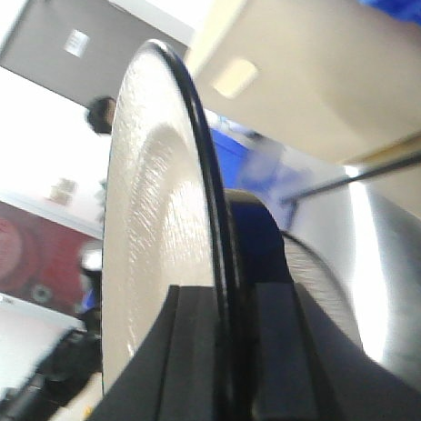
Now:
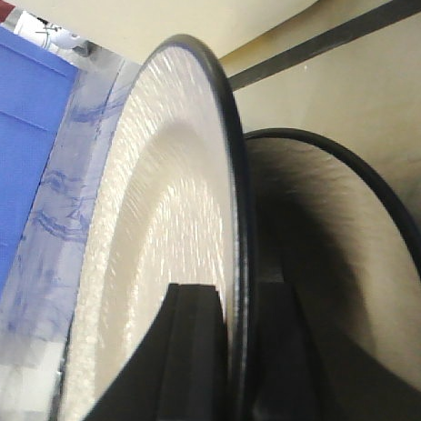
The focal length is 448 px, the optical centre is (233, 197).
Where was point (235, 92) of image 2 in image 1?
[376, 177]
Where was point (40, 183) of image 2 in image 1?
hidden
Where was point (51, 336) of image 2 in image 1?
hidden
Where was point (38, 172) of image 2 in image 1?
hidden
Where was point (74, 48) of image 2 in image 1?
[245, 134]
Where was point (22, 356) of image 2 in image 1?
hidden
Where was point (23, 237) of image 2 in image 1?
hidden
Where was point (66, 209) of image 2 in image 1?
hidden
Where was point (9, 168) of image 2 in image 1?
hidden
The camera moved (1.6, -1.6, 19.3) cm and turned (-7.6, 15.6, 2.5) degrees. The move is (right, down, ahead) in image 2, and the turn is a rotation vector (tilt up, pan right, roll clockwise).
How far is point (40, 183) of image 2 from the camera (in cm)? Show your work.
In image 1: hidden, so can't triangulate
Depth ≈ 69.3 cm
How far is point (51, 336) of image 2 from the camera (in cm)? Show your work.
In image 1: hidden, so can't triangulate
Depth ≈ 45.6 cm
